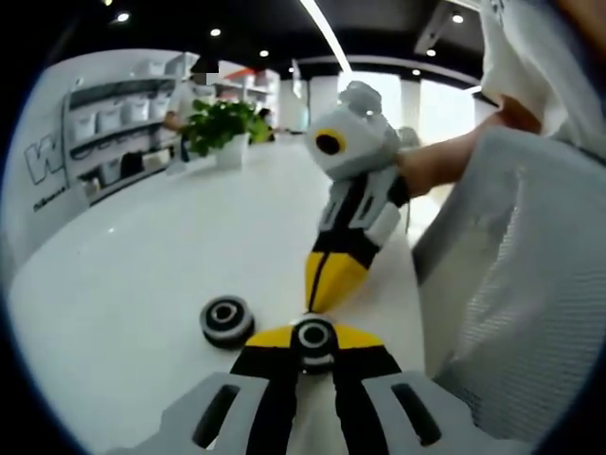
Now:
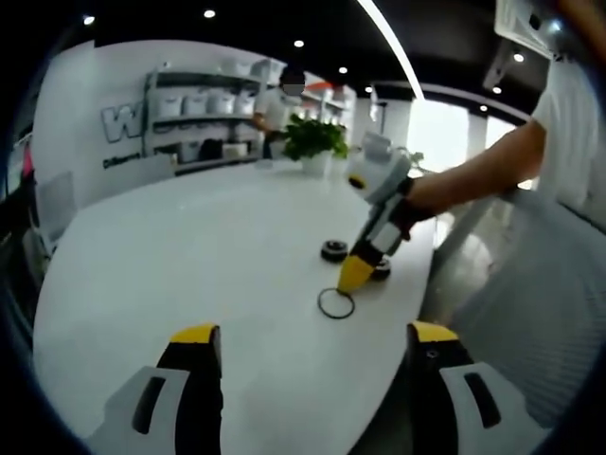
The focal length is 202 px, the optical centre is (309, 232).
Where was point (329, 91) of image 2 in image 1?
[250, 77]
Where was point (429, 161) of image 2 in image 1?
hidden
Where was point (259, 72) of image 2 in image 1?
[174, 69]
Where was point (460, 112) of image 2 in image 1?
[391, 79]
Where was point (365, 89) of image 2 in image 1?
[289, 70]
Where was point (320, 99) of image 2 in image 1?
[241, 86]
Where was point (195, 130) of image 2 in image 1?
[114, 146]
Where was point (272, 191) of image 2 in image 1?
[170, 204]
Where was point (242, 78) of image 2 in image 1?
[157, 78]
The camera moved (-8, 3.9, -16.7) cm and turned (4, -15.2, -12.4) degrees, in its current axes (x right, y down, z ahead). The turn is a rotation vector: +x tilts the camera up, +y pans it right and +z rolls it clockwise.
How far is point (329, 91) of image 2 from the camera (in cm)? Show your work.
Match in image 1: (250, 77)
Lens distortion: too large to triangulate
Depth ≈ 321.8 cm
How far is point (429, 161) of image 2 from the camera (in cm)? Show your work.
Match in image 1: hidden, so can't triangulate
Depth ≈ 428.6 cm
